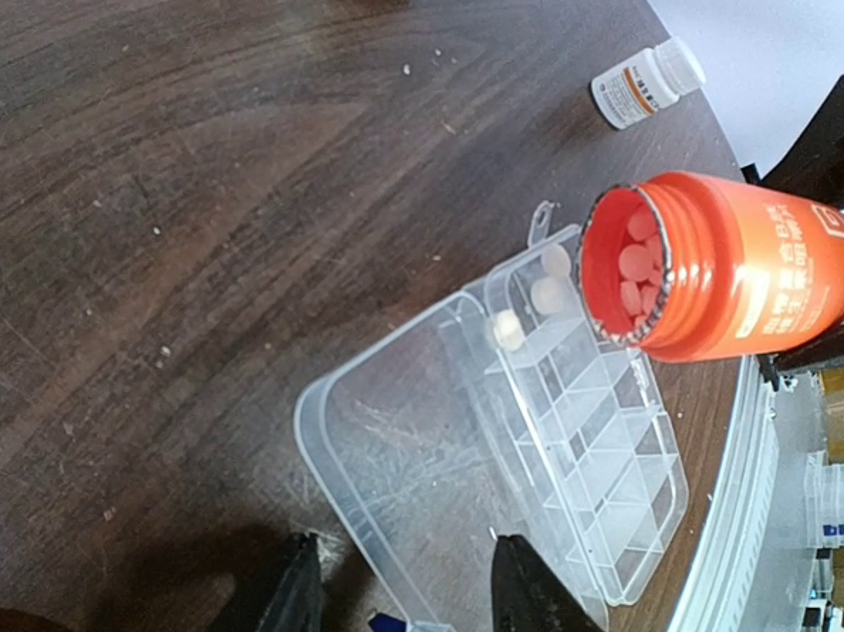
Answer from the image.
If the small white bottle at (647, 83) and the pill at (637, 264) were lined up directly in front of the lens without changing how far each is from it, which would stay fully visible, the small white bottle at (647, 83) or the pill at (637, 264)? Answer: the pill
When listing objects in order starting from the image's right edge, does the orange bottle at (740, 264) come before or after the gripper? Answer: before
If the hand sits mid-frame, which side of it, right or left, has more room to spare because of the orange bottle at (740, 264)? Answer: left
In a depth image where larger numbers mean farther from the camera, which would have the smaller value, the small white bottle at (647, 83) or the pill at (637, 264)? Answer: the pill
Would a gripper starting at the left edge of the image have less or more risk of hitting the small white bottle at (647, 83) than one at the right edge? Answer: less
